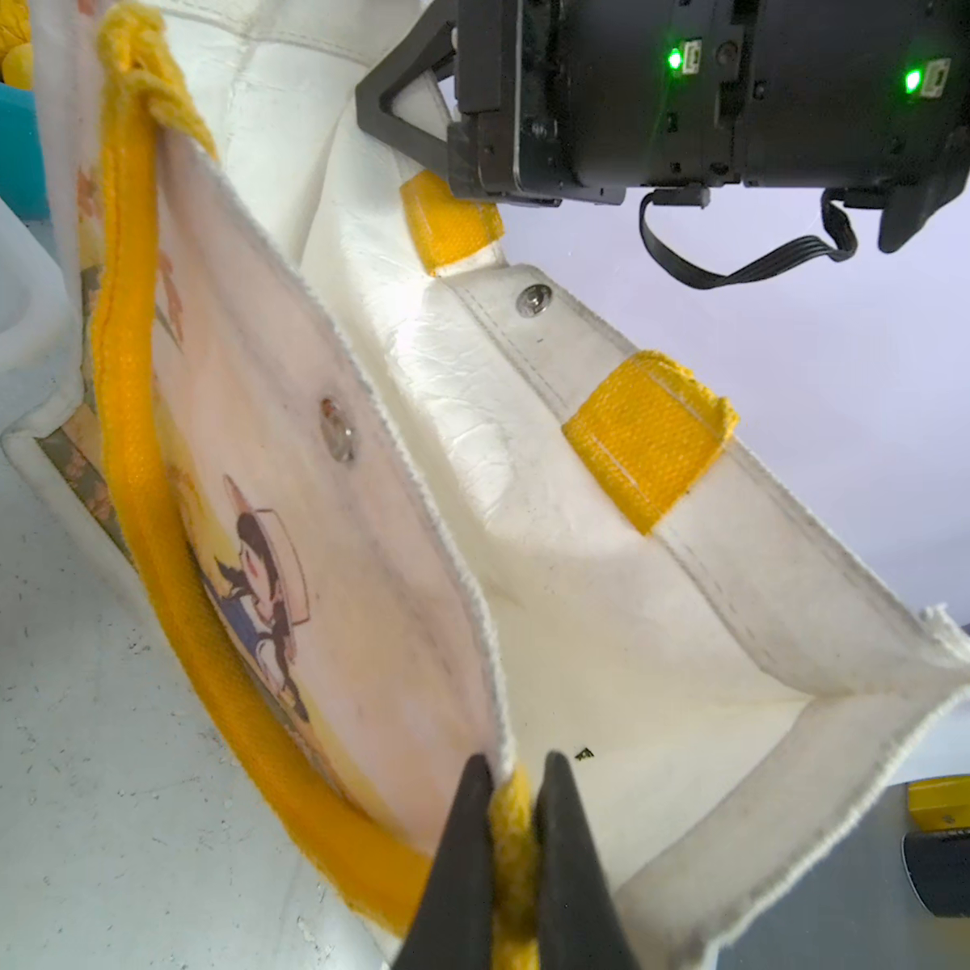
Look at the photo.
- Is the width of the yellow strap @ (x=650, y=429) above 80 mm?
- nope
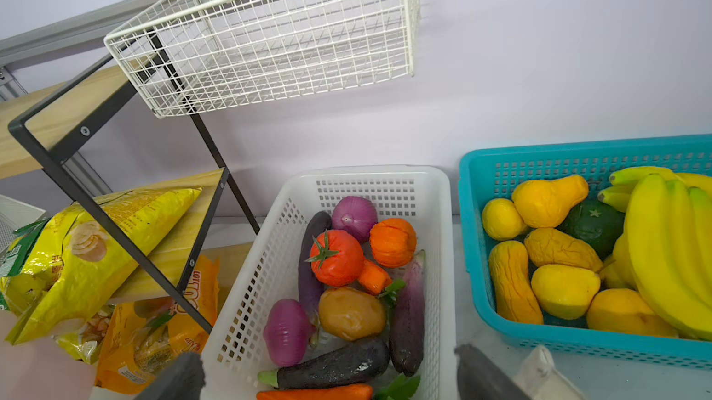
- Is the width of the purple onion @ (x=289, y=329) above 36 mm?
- yep
